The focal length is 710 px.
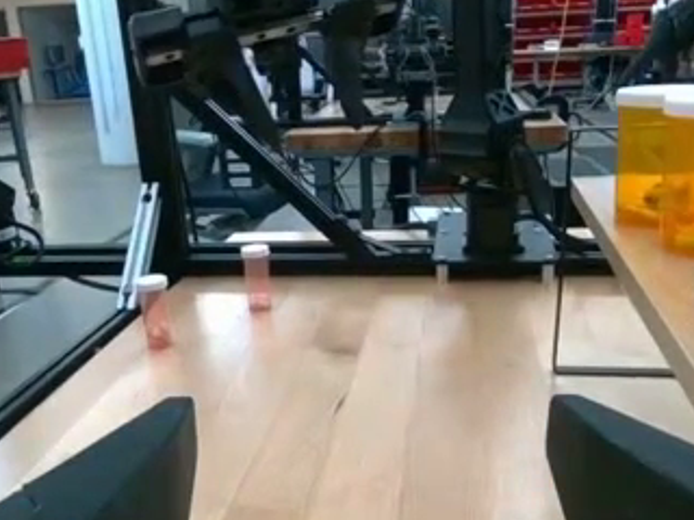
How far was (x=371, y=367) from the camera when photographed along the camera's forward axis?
0.559 meters

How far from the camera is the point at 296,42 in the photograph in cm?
46.9

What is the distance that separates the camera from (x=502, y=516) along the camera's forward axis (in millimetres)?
370

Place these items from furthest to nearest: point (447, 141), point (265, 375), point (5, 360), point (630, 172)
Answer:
point (447, 141), point (5, 360), point (265, 375), point (630, 172)

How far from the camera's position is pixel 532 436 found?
1.477ft

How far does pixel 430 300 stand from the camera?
2.313 feet

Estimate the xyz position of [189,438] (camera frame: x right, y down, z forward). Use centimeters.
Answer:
(-2.2, 2.5, 9.5)

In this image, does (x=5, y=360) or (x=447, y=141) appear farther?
(x=447, y=141)

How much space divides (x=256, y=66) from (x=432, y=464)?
0.903 ft

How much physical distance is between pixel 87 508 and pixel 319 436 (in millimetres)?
404

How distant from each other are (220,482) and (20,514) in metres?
0.365

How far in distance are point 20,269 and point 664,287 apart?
2.521 feet

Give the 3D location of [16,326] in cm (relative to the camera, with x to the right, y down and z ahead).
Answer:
(-33.8, 6.8, 70.5)

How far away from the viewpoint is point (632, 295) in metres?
0.299

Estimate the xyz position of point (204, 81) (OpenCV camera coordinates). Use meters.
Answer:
(-0.092, -0.114, 0.460)

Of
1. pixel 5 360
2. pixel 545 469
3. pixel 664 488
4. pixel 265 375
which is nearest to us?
pixel 664 488

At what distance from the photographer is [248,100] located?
45.9cm

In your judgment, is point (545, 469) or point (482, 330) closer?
point (545, 469)

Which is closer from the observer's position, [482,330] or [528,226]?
[482,330]

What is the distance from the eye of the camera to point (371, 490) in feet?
1.307

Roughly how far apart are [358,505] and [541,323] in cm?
31.0

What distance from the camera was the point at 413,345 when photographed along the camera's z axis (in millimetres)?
598

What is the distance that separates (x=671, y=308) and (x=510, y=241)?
0.494m
